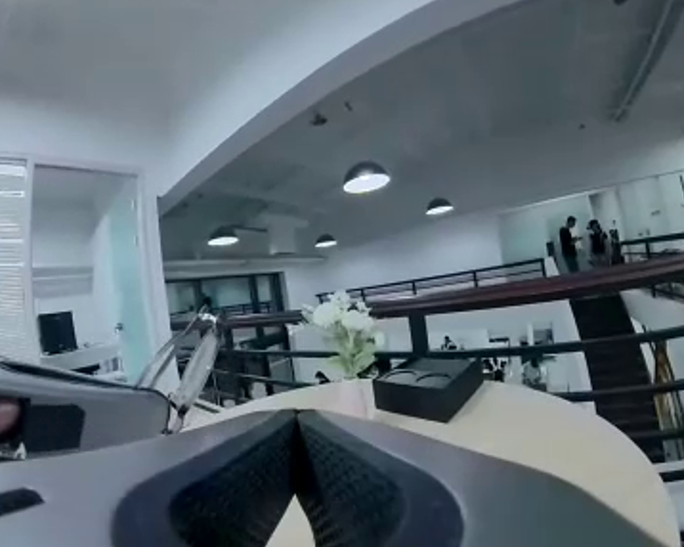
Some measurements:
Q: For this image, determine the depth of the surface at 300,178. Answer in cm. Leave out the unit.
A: 415.6
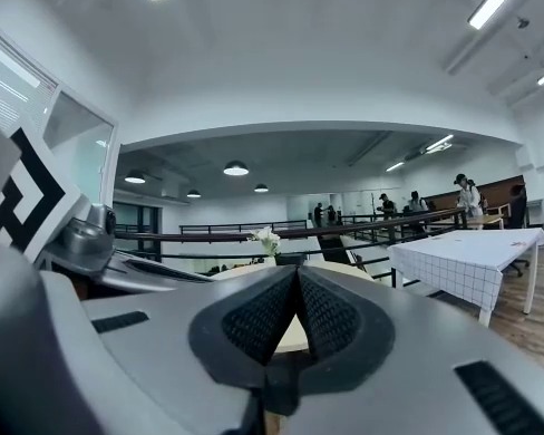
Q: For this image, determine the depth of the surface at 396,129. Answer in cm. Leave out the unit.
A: 128.9
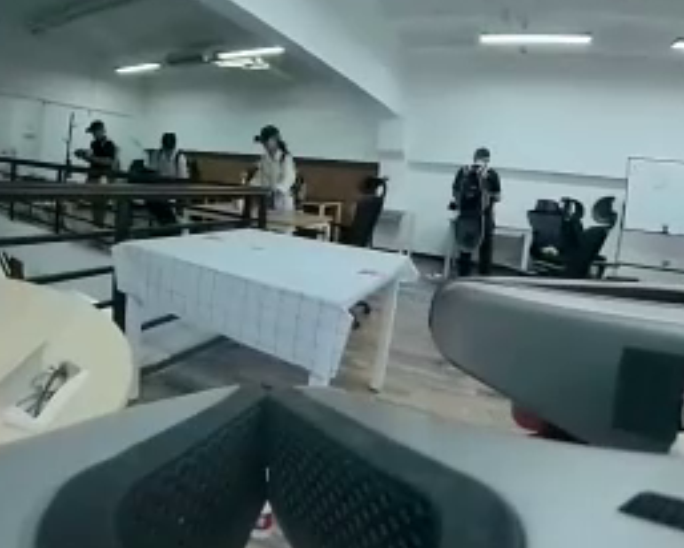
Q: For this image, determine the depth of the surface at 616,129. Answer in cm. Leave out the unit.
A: 415.1
